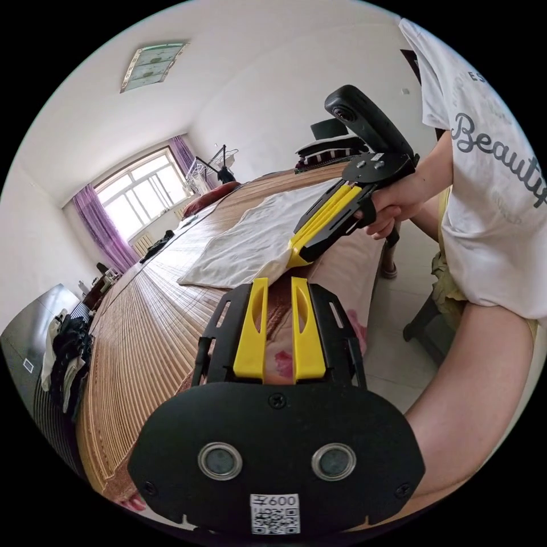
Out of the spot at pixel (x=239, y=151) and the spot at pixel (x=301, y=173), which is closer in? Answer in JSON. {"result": "spot at pixel (x=301, y=173)"}
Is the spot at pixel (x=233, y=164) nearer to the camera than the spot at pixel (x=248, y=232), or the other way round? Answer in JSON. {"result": "spot at pixel (x=248, y=232)"}
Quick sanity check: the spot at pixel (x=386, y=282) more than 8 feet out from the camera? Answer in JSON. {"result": false}
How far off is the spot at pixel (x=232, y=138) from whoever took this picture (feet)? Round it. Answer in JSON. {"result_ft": 9}
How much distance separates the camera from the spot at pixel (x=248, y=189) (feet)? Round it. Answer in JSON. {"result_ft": 4}
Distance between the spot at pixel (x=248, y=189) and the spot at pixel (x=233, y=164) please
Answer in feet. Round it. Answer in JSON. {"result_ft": 10}
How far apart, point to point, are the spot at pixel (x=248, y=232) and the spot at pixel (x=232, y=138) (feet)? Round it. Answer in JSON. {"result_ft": 13}
